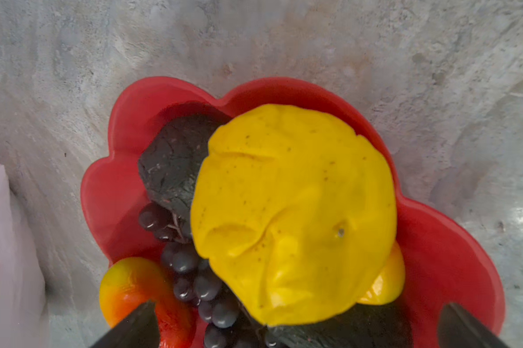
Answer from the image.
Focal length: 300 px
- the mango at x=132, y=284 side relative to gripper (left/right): Left
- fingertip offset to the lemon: Left by 0 cm / up by 4 cm / forward by 0 cm
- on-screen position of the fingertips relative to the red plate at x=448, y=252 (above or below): Below
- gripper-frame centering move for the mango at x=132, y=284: Left by 11 cm / down by 7 cm
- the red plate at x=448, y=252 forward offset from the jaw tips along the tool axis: 4 cm
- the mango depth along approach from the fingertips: 8 cm
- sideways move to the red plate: Right by 7 cm
